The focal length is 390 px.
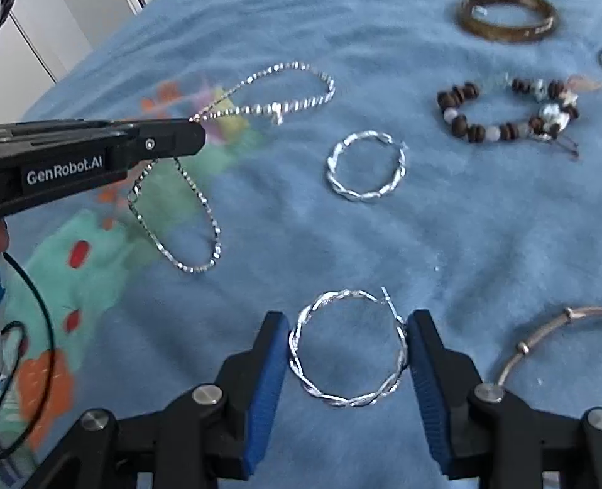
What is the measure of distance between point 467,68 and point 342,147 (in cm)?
9.3

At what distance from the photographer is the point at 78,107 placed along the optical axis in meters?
0.385

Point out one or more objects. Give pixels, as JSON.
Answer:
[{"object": "twisted silver hoop earring", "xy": [354, 402]}, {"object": "beaded bracelet", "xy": [457, 115]}, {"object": "brown bangle", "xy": [511, 36]}, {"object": "necklace", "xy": [178, 237]}]

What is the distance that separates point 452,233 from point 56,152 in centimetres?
15.3

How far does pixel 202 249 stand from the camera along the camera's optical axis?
0.197 m

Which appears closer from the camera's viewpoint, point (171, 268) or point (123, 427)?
point (123, 427)

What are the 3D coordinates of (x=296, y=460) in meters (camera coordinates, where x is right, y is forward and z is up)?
(-0.004, 0.130, -0.082)

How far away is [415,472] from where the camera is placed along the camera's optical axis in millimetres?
114

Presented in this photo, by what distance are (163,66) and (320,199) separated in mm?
259

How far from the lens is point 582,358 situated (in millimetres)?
109

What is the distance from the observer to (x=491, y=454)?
59mm

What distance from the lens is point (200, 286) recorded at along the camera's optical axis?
18.5 cm

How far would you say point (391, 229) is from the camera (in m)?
0.166

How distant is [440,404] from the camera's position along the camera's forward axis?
0.074 m

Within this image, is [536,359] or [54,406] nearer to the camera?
[536,359]

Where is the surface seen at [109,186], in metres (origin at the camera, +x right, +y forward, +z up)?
(-0.149, 0.268, 0.041)

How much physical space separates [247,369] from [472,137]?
0.498 feet

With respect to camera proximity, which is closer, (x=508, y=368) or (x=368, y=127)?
(x=508, y=368)
